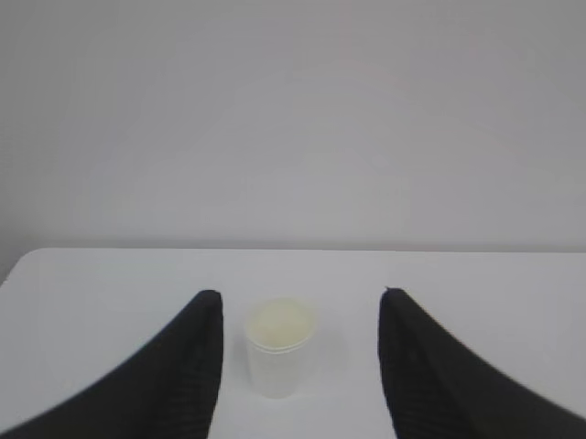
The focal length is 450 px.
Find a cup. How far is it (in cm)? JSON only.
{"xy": [279, 328], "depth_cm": 46.8}
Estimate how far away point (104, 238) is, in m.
0.69
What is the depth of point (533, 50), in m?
0.56
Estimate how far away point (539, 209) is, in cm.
71.7
